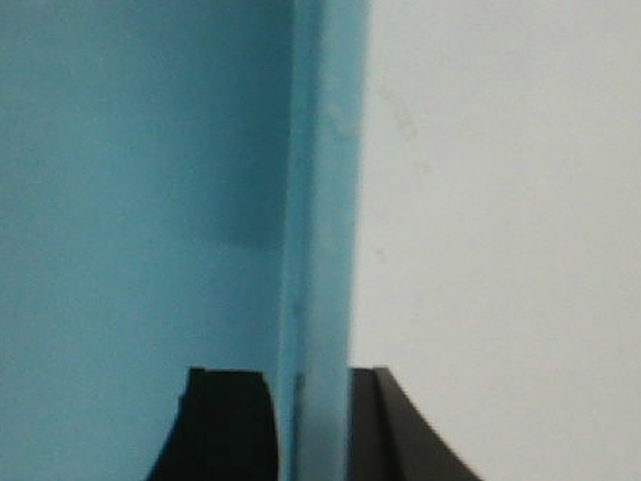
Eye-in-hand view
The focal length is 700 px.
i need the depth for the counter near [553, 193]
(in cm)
21.1 centimetres.

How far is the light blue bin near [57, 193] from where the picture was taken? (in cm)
15.9 centimetres.

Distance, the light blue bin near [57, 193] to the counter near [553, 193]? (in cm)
14.0 centimetres.

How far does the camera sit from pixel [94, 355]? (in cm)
17.3 centimetres.

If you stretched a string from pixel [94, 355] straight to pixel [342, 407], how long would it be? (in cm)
10.0 centimetres.

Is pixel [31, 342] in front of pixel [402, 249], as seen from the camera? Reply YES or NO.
YES.

